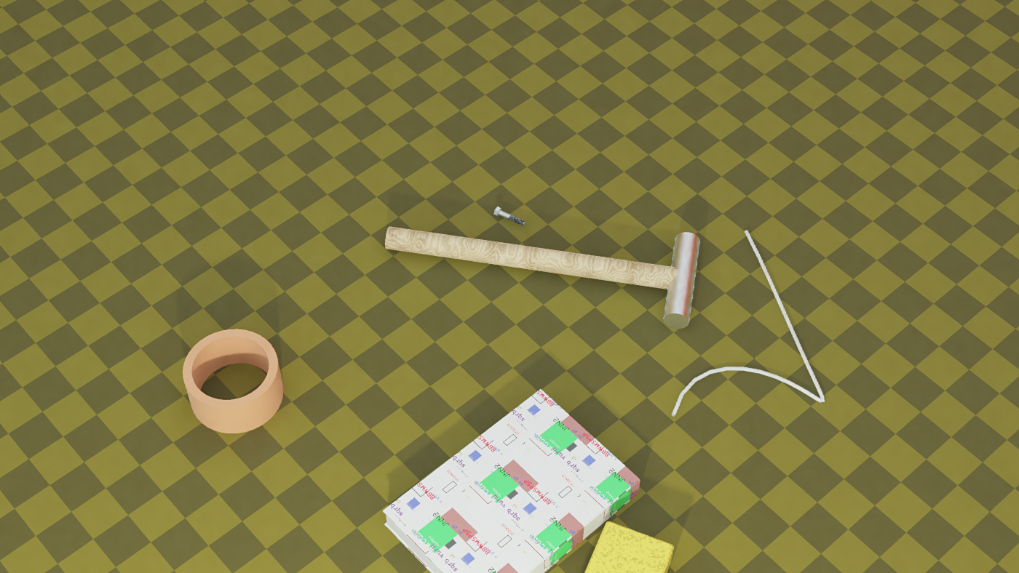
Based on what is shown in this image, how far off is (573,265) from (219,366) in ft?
1.259

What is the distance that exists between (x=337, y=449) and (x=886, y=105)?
2.538 feet

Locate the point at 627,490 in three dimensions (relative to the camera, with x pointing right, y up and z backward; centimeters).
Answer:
(11.2, -19.4, -145.7)

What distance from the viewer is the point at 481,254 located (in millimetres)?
1636

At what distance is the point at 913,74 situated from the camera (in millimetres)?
1830

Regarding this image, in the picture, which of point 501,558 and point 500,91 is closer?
point 501,558

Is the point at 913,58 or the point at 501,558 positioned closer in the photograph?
the point at 501,558

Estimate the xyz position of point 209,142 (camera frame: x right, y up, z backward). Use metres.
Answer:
(-0.345, 0.166, -1.759)

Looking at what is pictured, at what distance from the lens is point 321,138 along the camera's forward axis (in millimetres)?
1763

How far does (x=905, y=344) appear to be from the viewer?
5.226 ft

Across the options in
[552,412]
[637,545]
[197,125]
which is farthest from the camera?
[197,125]

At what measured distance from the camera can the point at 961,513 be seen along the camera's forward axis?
1.474m

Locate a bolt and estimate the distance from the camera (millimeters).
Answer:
(508,216), 1685 millimeters

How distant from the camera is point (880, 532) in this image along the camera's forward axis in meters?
1.461

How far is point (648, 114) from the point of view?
178.8 centimetres

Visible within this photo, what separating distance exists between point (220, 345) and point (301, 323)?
98 millimetres

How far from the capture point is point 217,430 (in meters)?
1.522

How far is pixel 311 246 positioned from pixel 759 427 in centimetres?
52.0

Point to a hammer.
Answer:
(569, 263)
